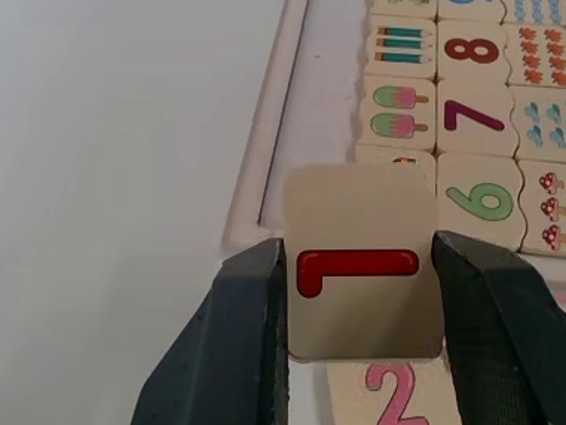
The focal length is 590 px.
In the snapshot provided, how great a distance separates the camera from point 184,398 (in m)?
0.06

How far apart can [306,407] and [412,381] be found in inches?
1.15

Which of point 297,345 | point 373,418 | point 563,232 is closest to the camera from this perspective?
point 297,345

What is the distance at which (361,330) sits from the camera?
9.6 cm

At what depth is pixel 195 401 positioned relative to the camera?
0.06 metres

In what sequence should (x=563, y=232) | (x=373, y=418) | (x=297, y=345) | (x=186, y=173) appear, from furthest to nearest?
1. (x=186, y=173)
2. (x=563, y=232)
3. (x=373, y=418)
4. (x=297, y=345)

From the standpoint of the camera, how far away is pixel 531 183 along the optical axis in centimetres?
18.9

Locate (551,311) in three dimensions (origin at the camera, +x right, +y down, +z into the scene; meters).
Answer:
(0.033, 0.012, 0.070)

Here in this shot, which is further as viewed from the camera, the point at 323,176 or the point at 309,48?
the point at 309,48

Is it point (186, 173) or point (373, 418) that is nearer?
point (373, 418)

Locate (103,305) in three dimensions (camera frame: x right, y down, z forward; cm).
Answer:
(-5.3, 2.7, 17.6)

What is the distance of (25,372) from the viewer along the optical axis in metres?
0.17

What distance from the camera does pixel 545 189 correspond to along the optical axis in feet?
0.61

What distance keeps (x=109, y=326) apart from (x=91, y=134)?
0.08m

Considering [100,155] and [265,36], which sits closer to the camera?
[100,155]

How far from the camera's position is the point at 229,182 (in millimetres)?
200

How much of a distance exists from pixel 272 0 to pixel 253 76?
48mm

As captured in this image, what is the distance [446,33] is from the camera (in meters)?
0.23

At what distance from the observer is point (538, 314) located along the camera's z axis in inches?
2.76

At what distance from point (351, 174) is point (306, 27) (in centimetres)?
15.5

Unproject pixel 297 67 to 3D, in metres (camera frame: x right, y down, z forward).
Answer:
(0.006, -0.057, 0.229)

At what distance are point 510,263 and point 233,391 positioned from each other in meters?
0.04

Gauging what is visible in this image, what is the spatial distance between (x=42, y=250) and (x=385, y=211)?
0.422 ft
